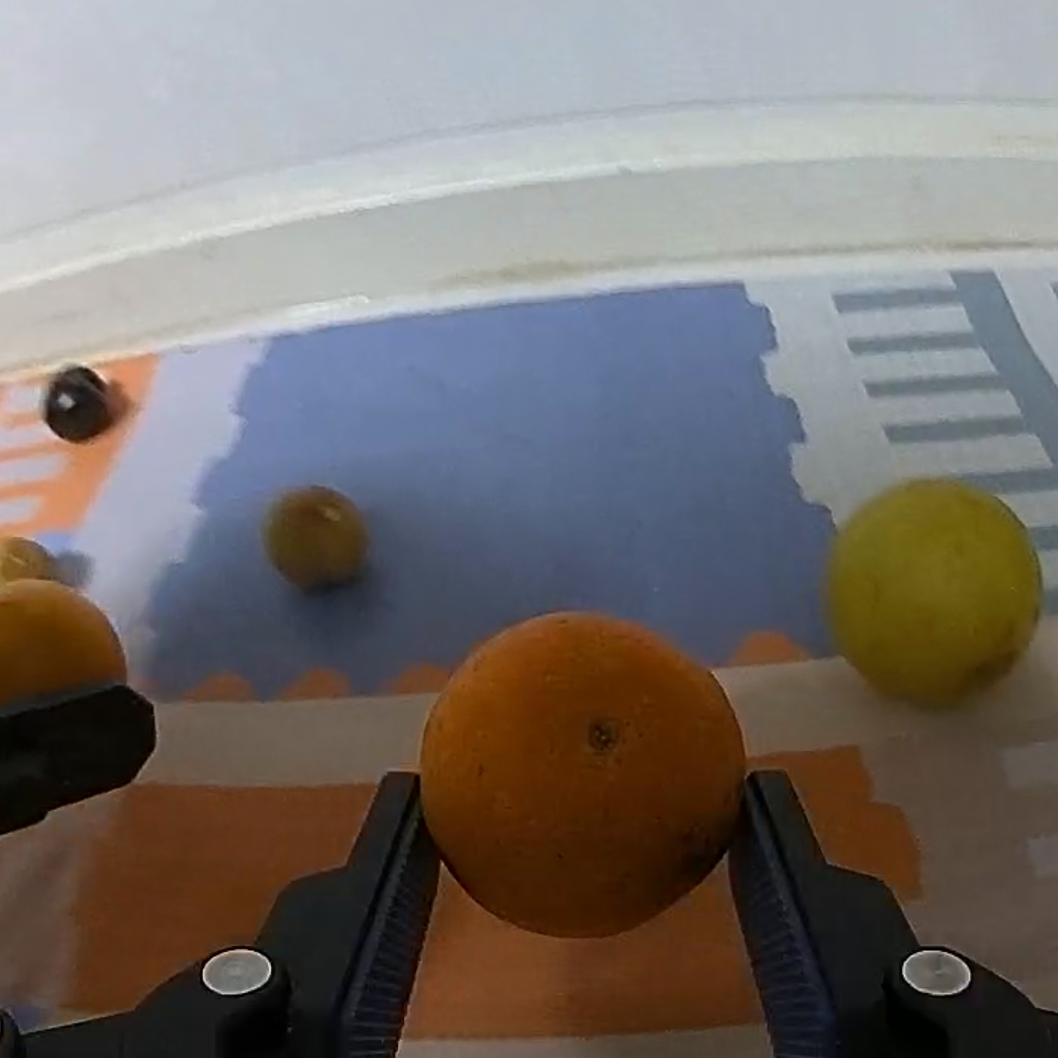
If a horizontal line sweeps down the photo from its top edge, which would it touch first, the matte yellow lemon at pixel (933, 588) or the round dimpled orange at pixel (581, 768)?
the matte yellow lemon
Is this statement true or false: the round dimpled orange at pixel (581, 768) is not to the right of the matte yellow lemon at pixel (933, 588)?
true
On a slide of this picture viewed from its printed side, which way from the round dimpled orange at pixel (581, 768) is the matte yellow lemon at pixel (933, 588), right or left?
right
In a NumPy image array indexed as img[row, col] with row 0 at the top, is the row index of the round dimpled orange at pixel (581, 768) smaller than that of the matte yellow lemon at pixel (933, 588)?
no
